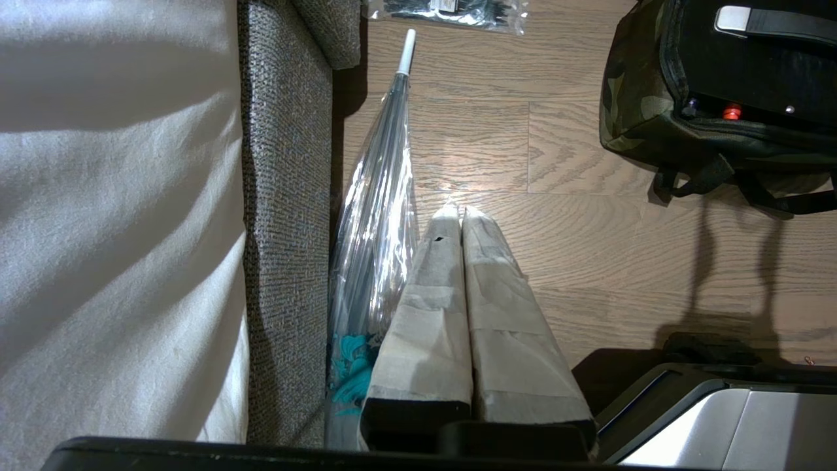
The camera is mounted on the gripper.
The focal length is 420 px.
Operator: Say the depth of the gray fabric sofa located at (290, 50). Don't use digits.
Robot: thirty-four centimetres
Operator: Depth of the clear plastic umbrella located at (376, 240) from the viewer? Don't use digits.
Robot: fifty-five centimetres
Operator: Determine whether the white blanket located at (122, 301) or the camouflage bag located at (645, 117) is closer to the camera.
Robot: the white blanket
